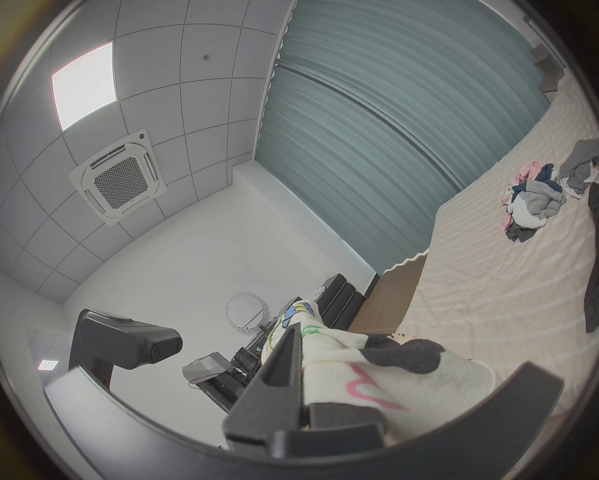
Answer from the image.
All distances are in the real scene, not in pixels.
est. distance point (304, 248) to point (223, 159): 187 centimetres
lens-to-point (448, 222) distance: 91 centimetres
point (276, 221) depth from viewpoint: 247 centimetres
point (194, 255) camera depth: 202 centimetres
point (304, 248) depth (from camera): 239 centimetres
point (372, 211) camera range: 188 centimetres
point (385, 130) range from camera: 125 centimetres
